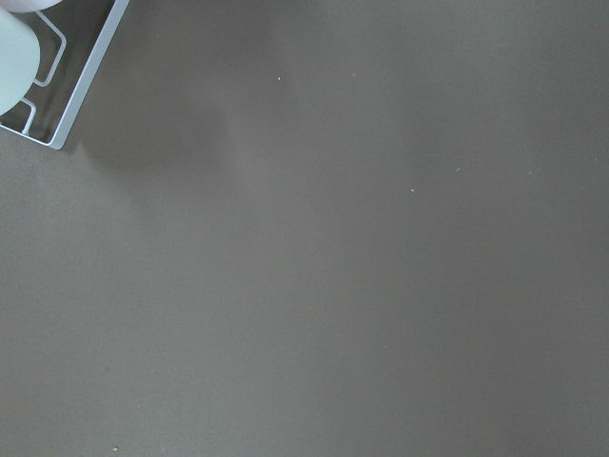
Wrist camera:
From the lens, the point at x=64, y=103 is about 355 millimeters away.
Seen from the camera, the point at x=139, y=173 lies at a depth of 355 millimeters.
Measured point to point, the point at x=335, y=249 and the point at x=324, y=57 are 154 millimeters apart.
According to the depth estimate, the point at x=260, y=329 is 344 millimeters from the camera.
